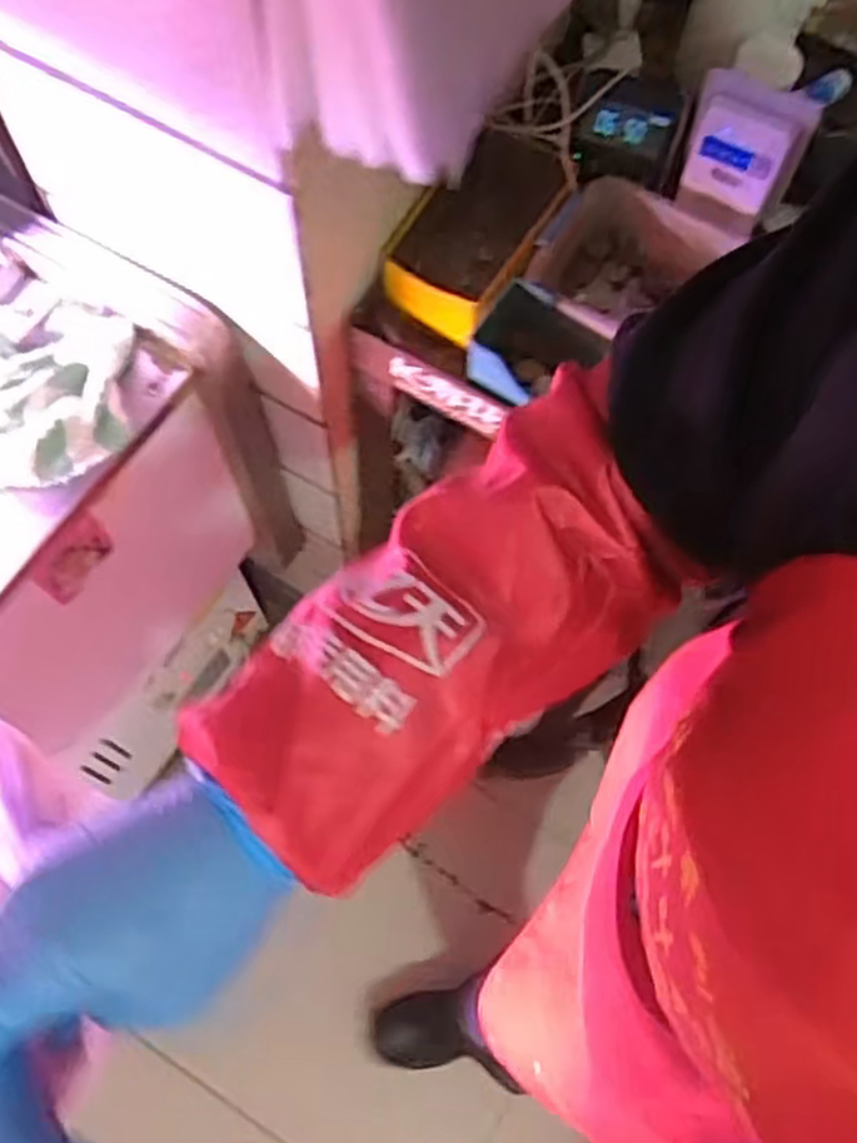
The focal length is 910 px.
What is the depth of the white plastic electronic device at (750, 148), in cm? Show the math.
Opposite edges: (799, 92), (746, 227)
True size ≈ 12.1 cm
Size in pixels = sqrt((799 - 746)^2 + (227 - 92)^2) = 145 px
Distance = focal length * true size / size in pixels = 910 * 12.1 / 145 = 75.9 cm
